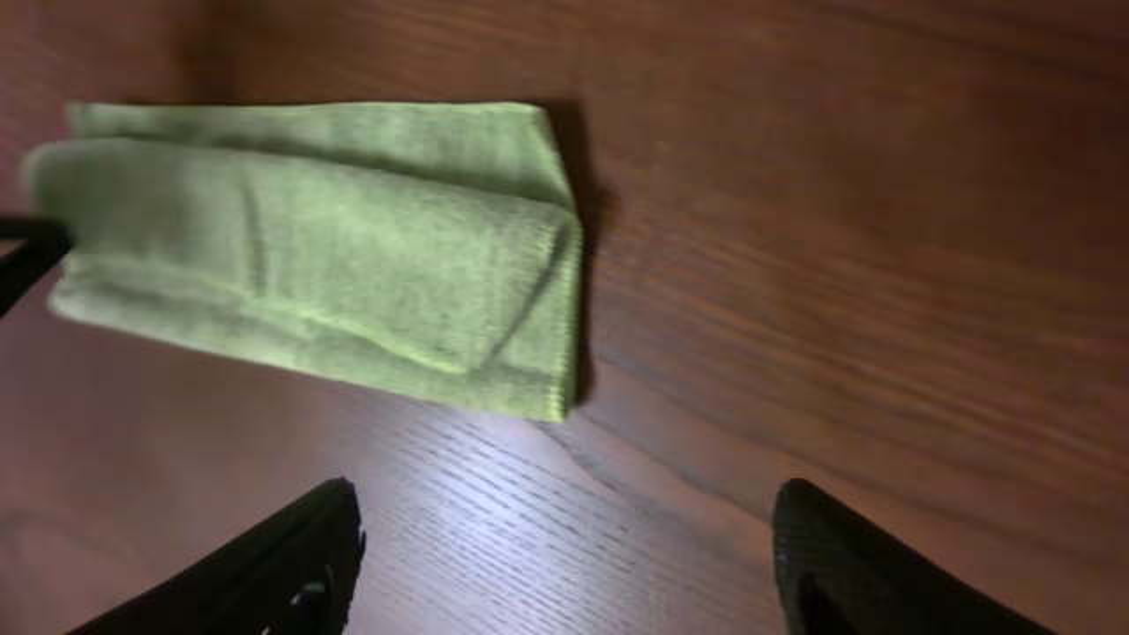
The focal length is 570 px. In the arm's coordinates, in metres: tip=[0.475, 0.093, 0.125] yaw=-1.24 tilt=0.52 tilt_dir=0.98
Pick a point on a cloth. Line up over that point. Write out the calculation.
Cloth: pixel (336, 240)
Spot straight below the gripper: (673, 398)
Gap right in the image ≈ -0.147 m
Gap up in the image ≈ 0.064 m
Image right, in the arm's axes = (cos(yaw), sin(yaw)) = (cos(-1.24), sin(-1.24)) = (0.325, -0.946)
Image up, in the arm's axes = (-sin(yaw), cos(yaw)) = (0.946, 0.325)
Move = gap right × image right + gap up × image up = -0.147 × (0.325, -0.946) + 0.064 × (0.946, 0.325) = (0.013, 0.160) m
Target = tip + move = (0.475, 0.093) + (0.013, 0.160) = (0.488, 0.253) m
Distance to move = √(0.013² + 0.160²) = 0.161 m
Lined up before moving (within 0.02 m)? 0.161 ≥ 0.02, so no
